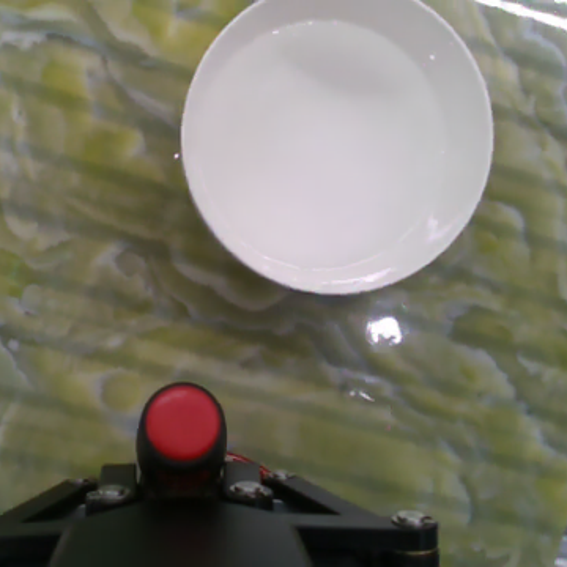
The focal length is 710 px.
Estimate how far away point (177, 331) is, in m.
0.487
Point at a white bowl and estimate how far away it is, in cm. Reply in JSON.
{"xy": [337, 120], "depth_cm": 47.1}
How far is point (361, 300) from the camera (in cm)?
49.9
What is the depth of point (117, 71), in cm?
47.7
